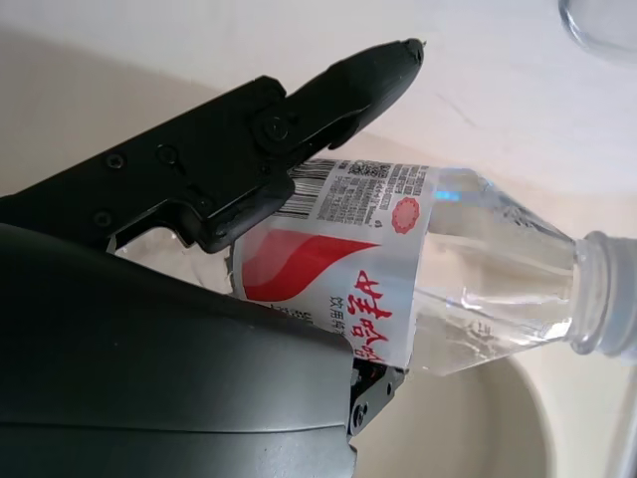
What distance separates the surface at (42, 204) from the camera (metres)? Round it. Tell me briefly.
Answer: The camera is separated from the surface at (42, 204) by 0.07 m.
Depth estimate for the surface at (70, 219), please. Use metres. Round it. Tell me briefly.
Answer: The range from the camera to the surface at (70, 219) is 0.07 m.
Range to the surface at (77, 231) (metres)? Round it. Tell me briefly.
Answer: The camera is separated from the surface at (77, 231) by 0.07 m.
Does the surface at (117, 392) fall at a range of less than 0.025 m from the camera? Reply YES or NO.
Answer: NO
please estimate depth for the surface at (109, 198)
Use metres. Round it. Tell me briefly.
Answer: The camera sees the surface at (109, 198) at a depth of 0.07 m.
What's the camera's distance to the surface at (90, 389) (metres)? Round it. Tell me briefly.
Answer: From the lens, the surface at (90, 389) is about 0.05 m away.
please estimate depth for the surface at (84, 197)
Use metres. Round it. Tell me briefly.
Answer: The estimated depth of the surface at (84, 197) from the camera is 0.07 m.
